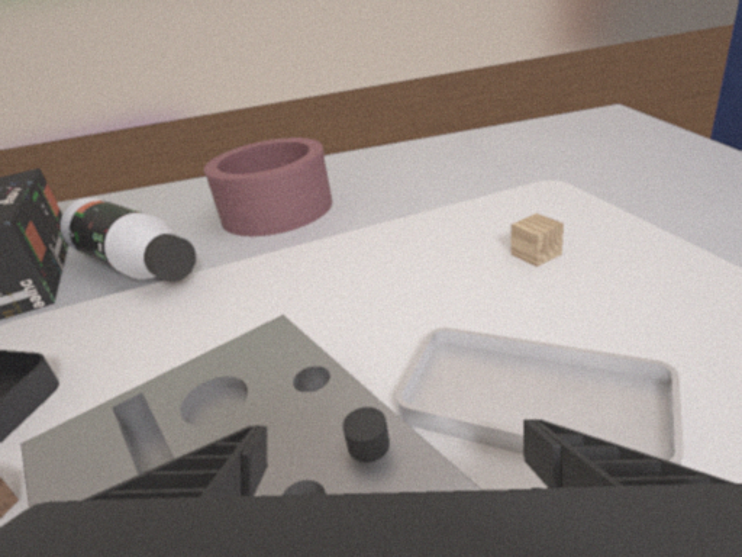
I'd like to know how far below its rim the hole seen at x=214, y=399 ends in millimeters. 7
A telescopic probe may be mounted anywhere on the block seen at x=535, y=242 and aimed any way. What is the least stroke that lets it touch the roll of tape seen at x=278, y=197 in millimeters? 163
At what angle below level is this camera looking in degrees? 31
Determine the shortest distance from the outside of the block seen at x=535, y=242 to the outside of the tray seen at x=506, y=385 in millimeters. 82
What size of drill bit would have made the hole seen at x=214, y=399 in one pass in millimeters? 29
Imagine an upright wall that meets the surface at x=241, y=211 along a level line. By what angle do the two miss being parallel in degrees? 0
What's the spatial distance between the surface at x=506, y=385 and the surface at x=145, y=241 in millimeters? 243
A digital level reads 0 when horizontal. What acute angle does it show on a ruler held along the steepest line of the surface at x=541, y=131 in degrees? 0
